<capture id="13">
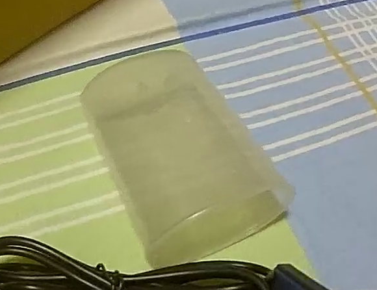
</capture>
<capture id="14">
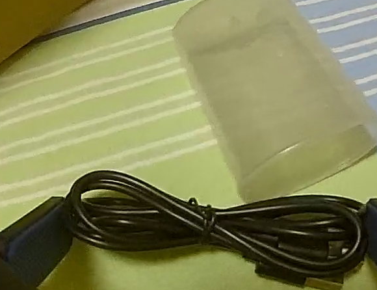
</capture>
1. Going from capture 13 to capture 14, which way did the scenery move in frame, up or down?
Up
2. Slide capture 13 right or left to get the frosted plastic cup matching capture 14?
Right
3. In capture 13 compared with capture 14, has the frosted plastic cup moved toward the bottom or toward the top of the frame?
Toward the bottom
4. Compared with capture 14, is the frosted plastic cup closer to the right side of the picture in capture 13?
No
